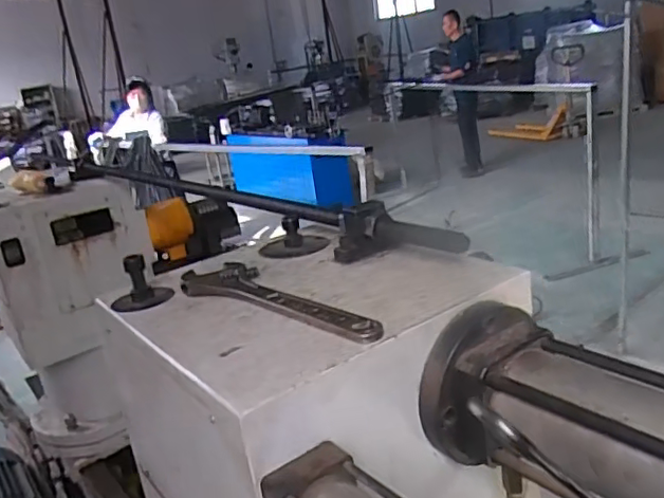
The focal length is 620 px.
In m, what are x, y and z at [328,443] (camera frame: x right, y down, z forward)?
(-0.003, 0.159, 0.507)

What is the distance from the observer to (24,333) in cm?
148.5

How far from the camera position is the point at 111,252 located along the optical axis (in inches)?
62.35

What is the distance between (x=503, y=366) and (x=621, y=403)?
10.3cm

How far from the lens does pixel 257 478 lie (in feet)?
1.548

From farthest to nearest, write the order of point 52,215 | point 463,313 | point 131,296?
point 52,215, point 131,296, point 463,313

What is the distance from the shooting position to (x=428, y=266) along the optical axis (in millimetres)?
677

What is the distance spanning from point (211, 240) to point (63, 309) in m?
0.403

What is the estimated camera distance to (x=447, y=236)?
2.171ft

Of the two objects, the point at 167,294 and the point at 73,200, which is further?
the point at 73,200

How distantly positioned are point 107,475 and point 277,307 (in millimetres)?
1243

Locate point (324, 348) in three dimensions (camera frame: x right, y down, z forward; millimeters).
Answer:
(-7, 84, 526)

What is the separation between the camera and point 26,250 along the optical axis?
1.444 m

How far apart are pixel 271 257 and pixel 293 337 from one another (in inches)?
10.35

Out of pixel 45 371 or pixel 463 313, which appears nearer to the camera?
pixel 463 313

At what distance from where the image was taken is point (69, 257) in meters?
1.523

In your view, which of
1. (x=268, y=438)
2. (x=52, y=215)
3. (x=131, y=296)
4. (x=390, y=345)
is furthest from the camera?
(x=52, y=215)

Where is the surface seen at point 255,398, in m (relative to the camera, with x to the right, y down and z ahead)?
(-0.058, 0.113, 0.471)

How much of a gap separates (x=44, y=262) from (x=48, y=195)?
0.570ft

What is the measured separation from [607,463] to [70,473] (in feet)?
5.037

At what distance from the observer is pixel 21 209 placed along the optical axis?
1434mm

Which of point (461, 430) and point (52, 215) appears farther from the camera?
point (52, 215)

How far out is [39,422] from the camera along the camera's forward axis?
1.681 m
